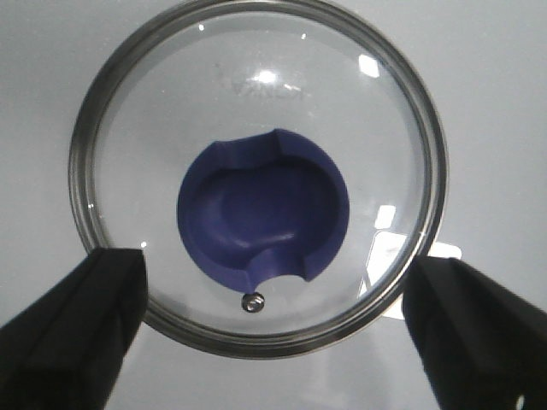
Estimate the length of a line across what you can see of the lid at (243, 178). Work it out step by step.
Real span ≈ 17.4 cm
Opposite edges: (69, 178), (445, 178)
Span in the image = 445 − 69 = 376 px
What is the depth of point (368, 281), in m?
0.211
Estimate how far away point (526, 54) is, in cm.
19.3
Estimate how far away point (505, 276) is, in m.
0.212
